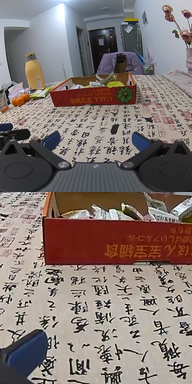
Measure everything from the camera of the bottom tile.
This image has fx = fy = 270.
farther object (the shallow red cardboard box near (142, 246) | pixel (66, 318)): The shallow red cardboard box near (142, 246).
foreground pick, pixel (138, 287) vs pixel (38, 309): Pixel (38, 309).
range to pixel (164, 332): 268 millimeters.
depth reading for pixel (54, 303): 303 millimeters.
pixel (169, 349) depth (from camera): 247 millimeters.
